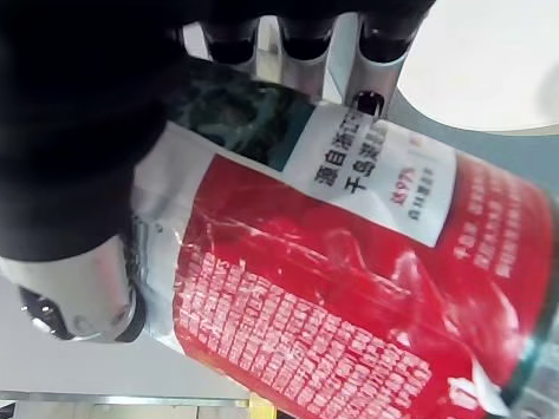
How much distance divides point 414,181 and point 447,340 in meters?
0.036

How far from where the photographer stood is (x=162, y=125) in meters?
0.063

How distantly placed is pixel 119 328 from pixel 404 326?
7.1 centimetres

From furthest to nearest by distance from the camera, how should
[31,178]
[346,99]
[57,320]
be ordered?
[346,99] → [57,320] → [31,178]

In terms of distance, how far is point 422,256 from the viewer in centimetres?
8.4

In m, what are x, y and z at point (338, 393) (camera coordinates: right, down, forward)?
(0.014, 0.044, 0.085)

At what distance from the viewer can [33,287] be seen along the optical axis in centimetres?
7.1

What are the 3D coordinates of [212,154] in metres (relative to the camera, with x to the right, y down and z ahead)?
(-0.016, -0.013, 0.083)

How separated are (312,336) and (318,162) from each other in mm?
42

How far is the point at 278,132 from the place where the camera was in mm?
87

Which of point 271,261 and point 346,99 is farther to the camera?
point 346,99

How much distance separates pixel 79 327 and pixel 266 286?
0.047 meters

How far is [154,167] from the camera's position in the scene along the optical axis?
8.0 cm

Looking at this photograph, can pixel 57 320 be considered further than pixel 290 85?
No

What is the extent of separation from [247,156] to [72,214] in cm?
4.1

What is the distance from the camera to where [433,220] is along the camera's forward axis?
84mm

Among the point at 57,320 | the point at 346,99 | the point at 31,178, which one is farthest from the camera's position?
the point at 346,99

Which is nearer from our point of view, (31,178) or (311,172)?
(31,178)

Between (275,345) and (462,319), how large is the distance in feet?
0.138

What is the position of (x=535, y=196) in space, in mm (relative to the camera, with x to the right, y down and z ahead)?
(60, -3, 90)

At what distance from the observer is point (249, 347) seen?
86 mm

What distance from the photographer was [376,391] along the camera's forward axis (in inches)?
3.31

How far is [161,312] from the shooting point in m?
0.090
